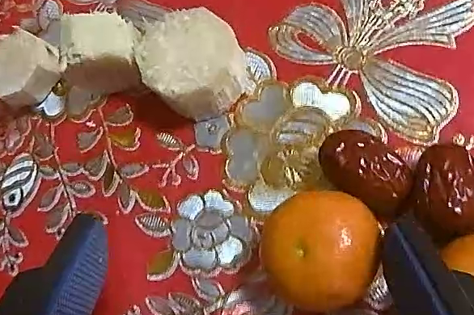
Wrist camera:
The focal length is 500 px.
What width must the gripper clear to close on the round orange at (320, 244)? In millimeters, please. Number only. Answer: 30
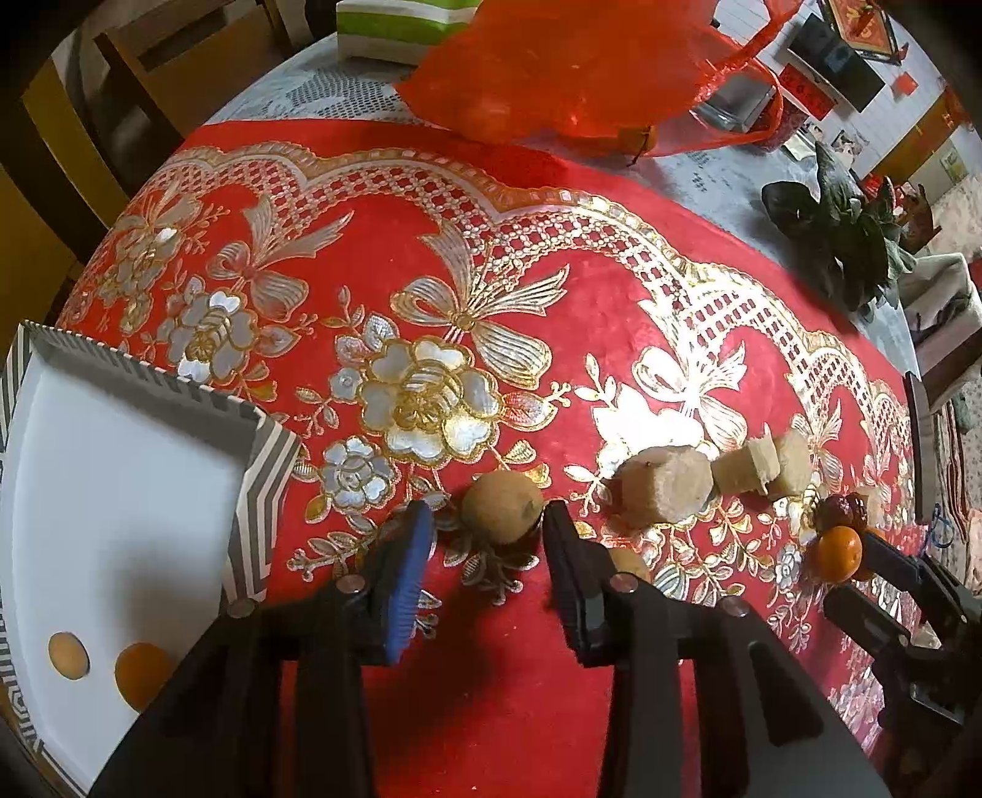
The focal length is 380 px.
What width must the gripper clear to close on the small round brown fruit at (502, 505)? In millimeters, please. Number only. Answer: 23
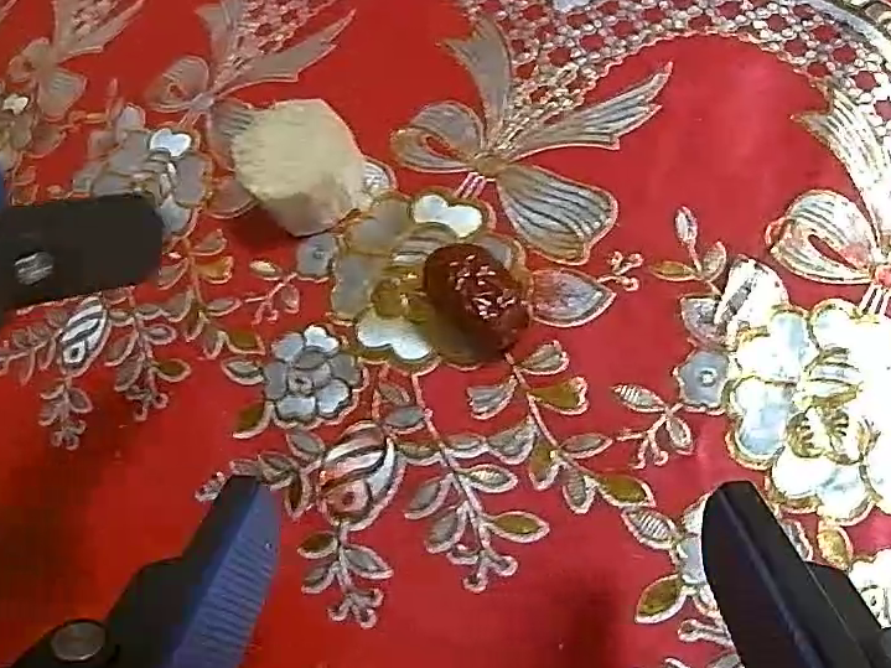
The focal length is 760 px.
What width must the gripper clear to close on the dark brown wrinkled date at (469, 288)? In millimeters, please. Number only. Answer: 17
